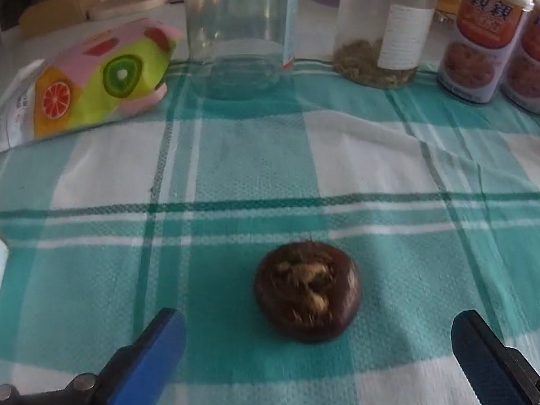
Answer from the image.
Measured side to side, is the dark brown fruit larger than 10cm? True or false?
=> false
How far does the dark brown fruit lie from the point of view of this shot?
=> 13.1cm
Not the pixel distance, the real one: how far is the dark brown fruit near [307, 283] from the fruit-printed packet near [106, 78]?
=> 20.9cm
